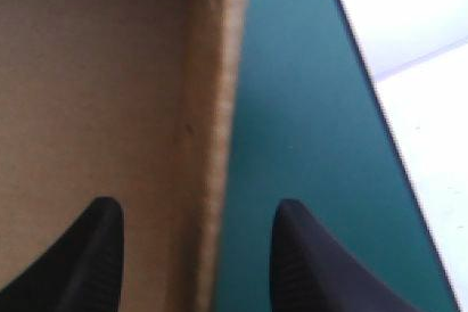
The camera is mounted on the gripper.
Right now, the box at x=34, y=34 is one hundred six millimetres from the gripper tips.
